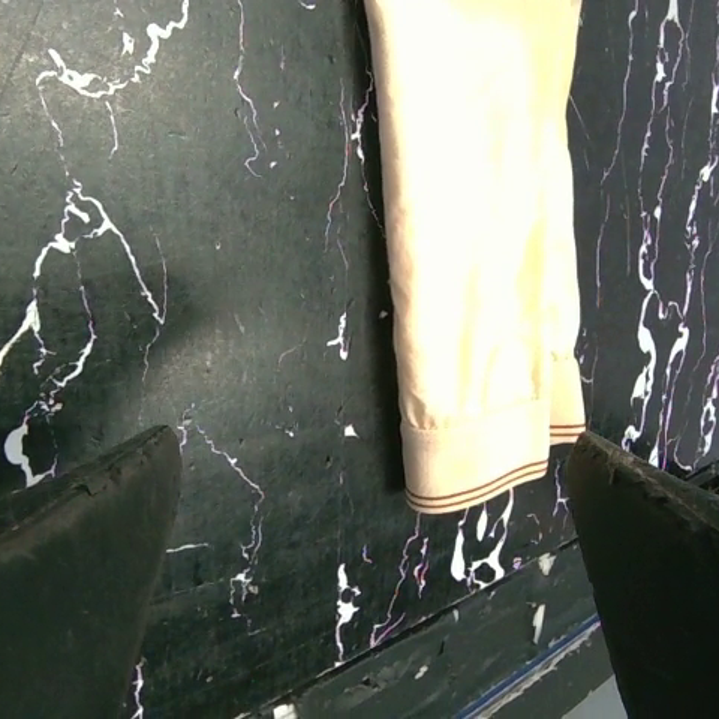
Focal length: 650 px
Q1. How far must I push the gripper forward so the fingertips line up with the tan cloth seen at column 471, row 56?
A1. 134 millimeters

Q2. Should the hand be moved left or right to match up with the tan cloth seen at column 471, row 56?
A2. right

